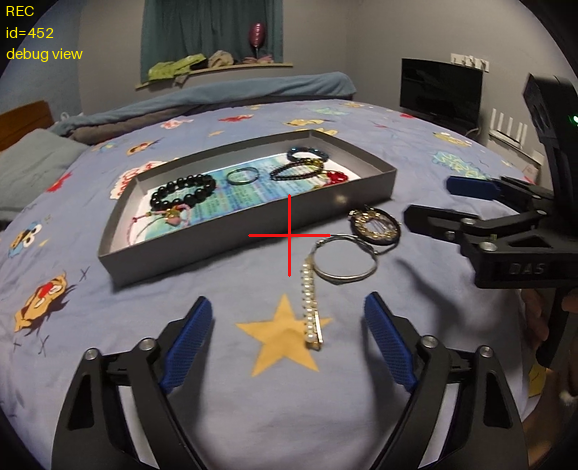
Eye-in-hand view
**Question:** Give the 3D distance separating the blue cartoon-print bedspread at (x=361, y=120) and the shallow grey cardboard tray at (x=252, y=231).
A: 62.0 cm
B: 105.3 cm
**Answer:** A

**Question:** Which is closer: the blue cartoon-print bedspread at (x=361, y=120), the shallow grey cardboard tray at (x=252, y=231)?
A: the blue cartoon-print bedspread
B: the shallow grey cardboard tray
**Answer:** B

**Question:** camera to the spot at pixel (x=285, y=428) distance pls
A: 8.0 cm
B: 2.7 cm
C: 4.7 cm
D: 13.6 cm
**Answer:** A

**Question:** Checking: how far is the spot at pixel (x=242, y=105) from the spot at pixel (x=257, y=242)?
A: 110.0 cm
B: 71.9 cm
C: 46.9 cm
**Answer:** A

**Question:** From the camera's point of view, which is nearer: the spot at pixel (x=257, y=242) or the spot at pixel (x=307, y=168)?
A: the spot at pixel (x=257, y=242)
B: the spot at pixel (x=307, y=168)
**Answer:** A

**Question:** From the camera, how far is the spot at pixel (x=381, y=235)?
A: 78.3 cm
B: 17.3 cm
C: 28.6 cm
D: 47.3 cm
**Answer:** B

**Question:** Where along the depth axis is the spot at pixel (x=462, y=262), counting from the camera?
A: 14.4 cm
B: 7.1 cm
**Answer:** A

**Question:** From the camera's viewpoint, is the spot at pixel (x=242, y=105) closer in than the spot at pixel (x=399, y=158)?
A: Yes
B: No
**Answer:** B

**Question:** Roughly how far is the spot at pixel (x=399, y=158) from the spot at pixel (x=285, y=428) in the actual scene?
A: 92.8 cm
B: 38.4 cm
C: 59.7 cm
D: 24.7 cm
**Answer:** B

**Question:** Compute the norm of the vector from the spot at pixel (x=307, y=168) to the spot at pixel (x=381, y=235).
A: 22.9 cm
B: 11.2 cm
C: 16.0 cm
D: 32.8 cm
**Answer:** C

